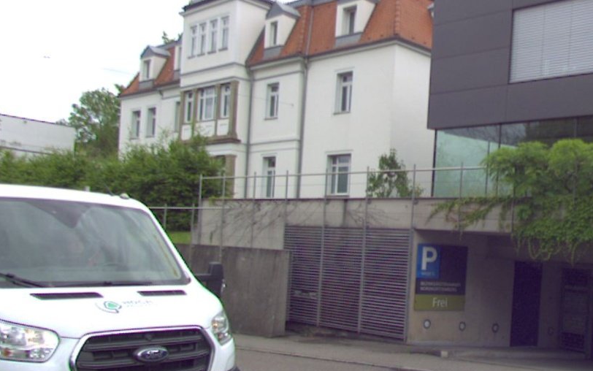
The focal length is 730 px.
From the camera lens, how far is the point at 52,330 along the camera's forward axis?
590 centimetres

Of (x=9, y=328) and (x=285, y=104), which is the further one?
(x=285, y=104)

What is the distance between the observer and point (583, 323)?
17.7 meters

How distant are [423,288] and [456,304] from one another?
1.11 meters

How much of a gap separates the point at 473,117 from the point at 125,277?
15807 mm

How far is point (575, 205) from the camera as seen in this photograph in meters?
13.2

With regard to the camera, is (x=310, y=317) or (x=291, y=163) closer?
(x=310, y=317)

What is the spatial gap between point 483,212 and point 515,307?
4475 millimetres

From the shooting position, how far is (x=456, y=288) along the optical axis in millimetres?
17288

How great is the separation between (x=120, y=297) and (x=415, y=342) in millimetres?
11242

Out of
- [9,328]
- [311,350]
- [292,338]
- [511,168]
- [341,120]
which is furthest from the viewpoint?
[341,120]

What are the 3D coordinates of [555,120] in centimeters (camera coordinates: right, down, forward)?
(716, -179, 1955)

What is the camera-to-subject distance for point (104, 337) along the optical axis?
625 centimetres

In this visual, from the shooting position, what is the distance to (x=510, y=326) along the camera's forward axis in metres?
18.0

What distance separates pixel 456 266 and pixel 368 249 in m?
2.16

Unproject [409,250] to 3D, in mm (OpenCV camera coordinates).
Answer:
(2633, 1469, 16623)

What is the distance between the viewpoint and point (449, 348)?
53.9 ft

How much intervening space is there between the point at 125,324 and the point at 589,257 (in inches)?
462

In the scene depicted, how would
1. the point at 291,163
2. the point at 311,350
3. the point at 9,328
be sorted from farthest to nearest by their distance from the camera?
the point at 291,163
the point at 311,350
the point at 9,328

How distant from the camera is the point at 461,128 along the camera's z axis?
22042 millimetres

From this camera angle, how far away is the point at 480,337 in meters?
17.5

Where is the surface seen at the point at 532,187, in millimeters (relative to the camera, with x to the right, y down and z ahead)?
(4697, 12, 13995)
